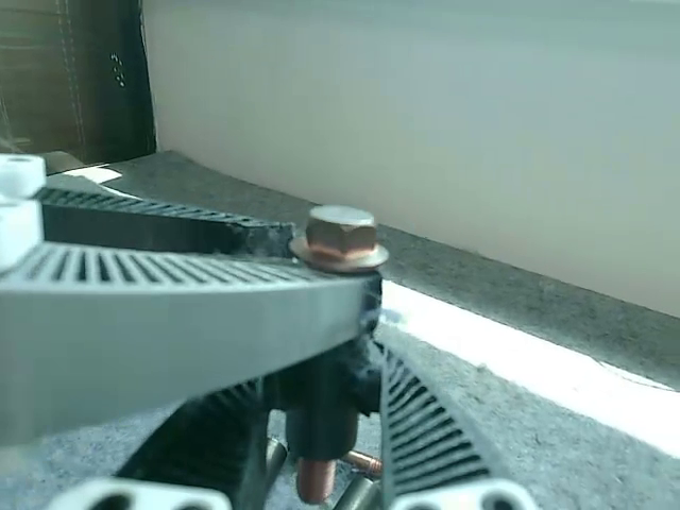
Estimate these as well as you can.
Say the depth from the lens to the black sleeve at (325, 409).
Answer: Its depth is about 11.3 cm.
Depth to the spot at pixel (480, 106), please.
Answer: The depth is 45.7 cm.
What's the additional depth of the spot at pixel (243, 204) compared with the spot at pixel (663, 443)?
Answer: That's about 29.8 cm.
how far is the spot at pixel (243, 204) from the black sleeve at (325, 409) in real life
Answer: That's roughly 50.4 cm.
